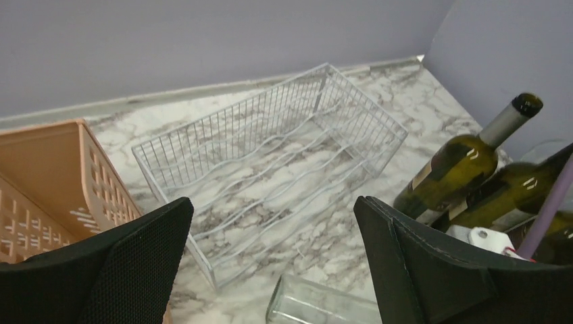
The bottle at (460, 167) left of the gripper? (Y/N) N
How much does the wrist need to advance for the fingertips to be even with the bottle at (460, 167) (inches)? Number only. 6.9
